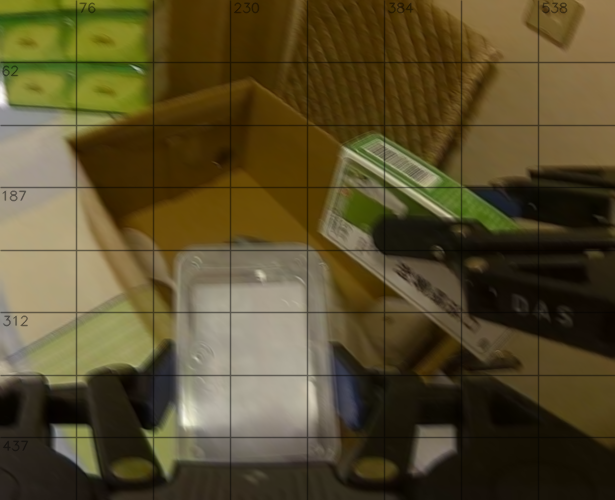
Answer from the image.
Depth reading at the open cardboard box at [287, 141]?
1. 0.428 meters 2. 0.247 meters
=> 1. 0.428 meters
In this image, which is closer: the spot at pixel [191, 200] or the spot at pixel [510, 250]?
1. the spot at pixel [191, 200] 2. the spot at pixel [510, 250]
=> 2. the spot at pixel [510, 250]
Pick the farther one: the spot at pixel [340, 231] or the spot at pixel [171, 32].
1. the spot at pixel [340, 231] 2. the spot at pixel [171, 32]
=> 2. the spot at pixel [171, 32]
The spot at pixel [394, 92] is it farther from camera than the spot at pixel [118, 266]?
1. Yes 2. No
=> 1. Yes
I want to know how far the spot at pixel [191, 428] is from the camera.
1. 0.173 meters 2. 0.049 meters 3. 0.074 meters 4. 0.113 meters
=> 4. 0.113 meters
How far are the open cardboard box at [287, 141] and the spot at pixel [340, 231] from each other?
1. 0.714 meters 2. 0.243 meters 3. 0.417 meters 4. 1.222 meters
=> 2. 0.243 meters
